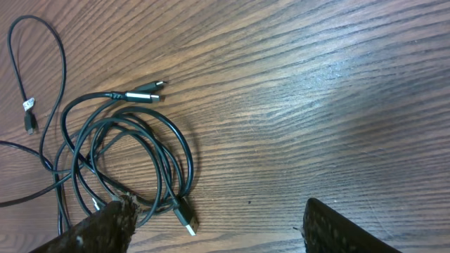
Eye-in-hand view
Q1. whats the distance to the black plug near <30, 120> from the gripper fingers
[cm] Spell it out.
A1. Thirty-four centimetres.

